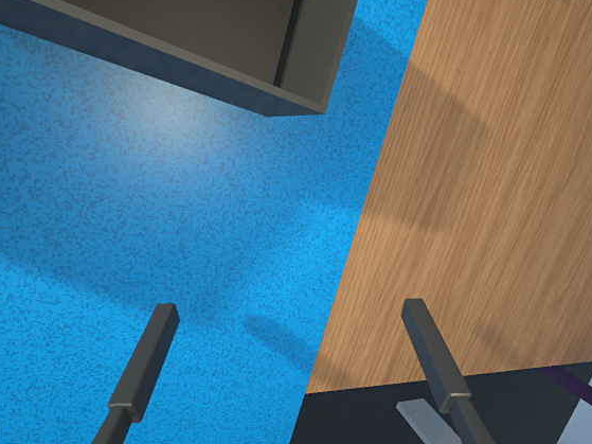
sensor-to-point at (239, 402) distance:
7 inches
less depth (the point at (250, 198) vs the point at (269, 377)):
The point at (250, 198)
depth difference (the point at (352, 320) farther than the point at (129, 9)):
4 inches
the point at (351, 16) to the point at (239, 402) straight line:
8 inches
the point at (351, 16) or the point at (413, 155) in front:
The point at (351, 16)
